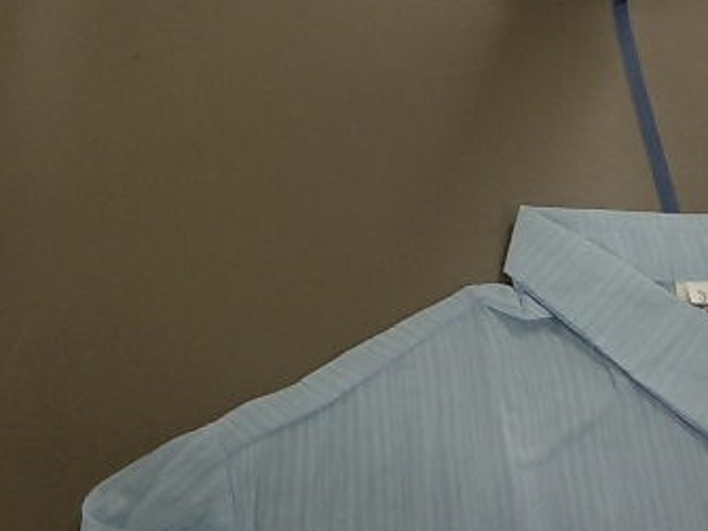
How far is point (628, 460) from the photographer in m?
0.43

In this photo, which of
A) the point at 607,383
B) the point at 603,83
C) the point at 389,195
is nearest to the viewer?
the point at 607,383

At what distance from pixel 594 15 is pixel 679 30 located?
0.05 meters

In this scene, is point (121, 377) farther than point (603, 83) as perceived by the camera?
No

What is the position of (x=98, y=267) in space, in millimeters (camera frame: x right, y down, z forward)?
(-116, 1, 455)

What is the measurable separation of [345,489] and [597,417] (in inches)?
4.69

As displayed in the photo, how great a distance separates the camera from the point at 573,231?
490 mm

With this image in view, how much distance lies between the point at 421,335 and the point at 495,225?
0.07m

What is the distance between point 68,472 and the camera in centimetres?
41.0

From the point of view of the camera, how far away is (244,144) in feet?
1.63

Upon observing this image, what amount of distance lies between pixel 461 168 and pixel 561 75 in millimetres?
92

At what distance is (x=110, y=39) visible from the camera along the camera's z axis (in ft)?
1.71

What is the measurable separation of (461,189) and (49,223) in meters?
0.20

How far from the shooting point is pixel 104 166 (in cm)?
48.2

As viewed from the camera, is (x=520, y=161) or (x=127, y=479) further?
(x=520, y=161)

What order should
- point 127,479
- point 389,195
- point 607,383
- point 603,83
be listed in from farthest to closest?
point 603,83
point 389,195
point 607,383
point 127,479

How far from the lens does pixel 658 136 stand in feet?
1.74

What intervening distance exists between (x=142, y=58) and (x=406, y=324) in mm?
202

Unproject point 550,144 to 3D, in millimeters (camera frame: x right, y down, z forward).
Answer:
(105, -64, 519)

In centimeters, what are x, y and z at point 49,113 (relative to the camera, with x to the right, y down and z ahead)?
(-15.2, -7.6, 49.3)

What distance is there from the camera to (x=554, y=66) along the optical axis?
546 millimetres

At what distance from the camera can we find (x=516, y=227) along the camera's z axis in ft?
1.59

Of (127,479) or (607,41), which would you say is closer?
(127,479)
